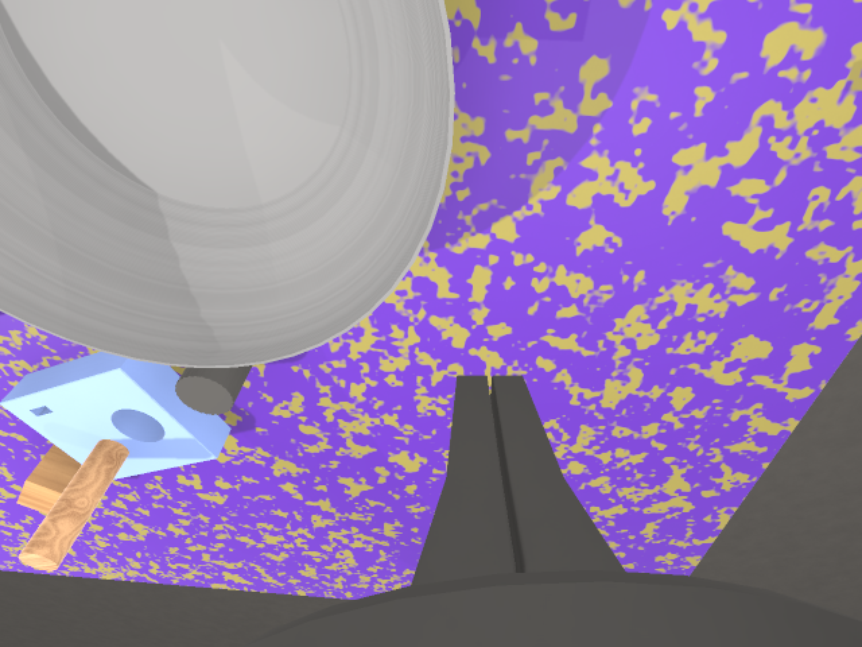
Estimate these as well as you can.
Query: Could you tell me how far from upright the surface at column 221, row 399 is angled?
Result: 90°
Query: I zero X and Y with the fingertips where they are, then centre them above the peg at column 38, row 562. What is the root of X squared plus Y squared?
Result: 242 millimetres
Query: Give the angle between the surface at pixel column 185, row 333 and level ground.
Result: 69°
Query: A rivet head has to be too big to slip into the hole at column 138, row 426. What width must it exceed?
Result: 26 millimetres
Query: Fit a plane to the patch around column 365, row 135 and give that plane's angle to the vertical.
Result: 46°
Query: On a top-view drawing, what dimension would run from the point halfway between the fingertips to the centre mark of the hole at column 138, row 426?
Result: 211 millimetres
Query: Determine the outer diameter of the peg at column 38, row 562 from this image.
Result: 16 millimetres
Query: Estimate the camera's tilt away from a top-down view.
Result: 41°
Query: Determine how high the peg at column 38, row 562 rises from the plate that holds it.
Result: 60 millimetres
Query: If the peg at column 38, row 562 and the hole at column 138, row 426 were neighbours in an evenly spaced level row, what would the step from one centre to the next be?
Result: 30 millimetres
